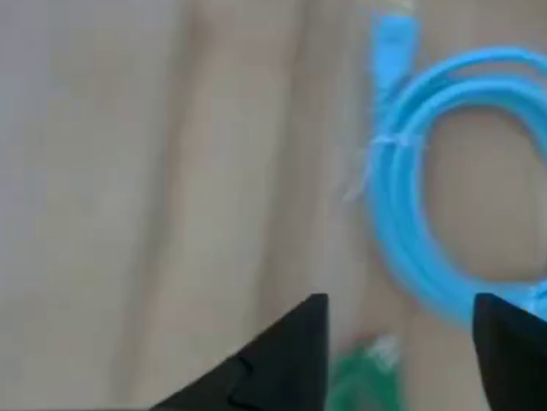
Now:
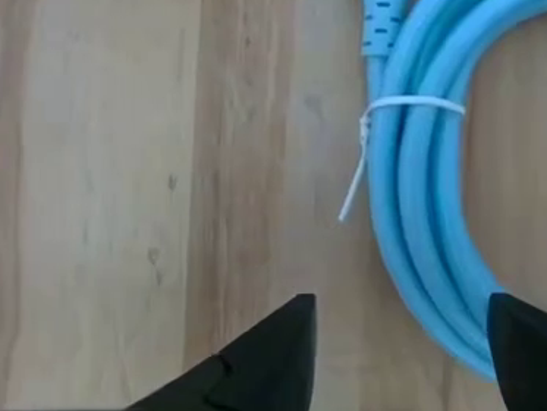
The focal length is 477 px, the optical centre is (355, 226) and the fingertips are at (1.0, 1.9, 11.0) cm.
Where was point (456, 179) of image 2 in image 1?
[420, 192]
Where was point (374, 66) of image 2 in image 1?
[376, 119]
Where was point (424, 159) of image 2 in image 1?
[403, 178]
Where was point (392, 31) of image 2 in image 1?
[387, 103]
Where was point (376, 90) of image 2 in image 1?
[376, 132]
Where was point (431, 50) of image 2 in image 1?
[405, 118]
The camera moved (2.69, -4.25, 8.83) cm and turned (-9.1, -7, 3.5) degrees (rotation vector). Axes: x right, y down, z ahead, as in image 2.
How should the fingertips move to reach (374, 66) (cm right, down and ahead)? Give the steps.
Match in image 1: (376, 119)
Lens distortion: small
Corrected for the turn = (376, 119) rotated by (9.1, 7, -3.5) degrees = (428, 31)
Parallax in x = 428 - 374 = 54 px
Pixels from centre = 428 - 355 = 73 px
Depth = (focal length × move right - pixels from centre × move ahead) / parallax = (477 × 2.69 - 73 × 8.83) / 54 = (1283.13 - 644.59) / 54 = 638.54 / 54 = 11.8 cm
Right of the camera = (x - centre x) × depth / focal length = (374 - 355) × 11.8 / 477 = 0.5 cm
Down from the camera = (y - centre y) × depth / focal length = (66 - 226) × 11.8 / 477 = -4.0 cm
Offset = (right, down, depth) - fingertips = (0.5, -4.0, 11.8) - (1.0, 1.9, 11.0) = (-0.5, -5.9, 0.8) cm
Between the fingers? no
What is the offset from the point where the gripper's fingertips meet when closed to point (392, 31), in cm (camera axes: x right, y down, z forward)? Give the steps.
Match in image 1: (387, 103)
Lens distortion: small
Corrected for the turn = (387, 103) rotated by (9.1, 7, -3.5) degrees = (439, 12)
Parallax in x = 439 - 392 = 47 px
Pixels from centre = 439 - 355 = 84 px
Depth = (focal length × move right - pixels from centre × move ahead) / parallax = (477 × 2.69 - 84 × 8.83) / 47 = (1283.13 - 741.72) / 47 = 541.41 / 47 = 11.5 cm
Right of the camera = (x - centre x) × depth / focal length = (392 - 355) × 11.5 / 477 = 0.9 cm
Down from the camera = (y - centre y) × depth / focal length = (31 - 226) × 11.5 / 477 = -4.7 cm
Offset = (right, down, depth) - fingertips = (0.9, -4.7, 11.5) - (1.0, 1.9, 11.0) = (-0.1, -6.6, 0.5) cm
Between the fingers? no
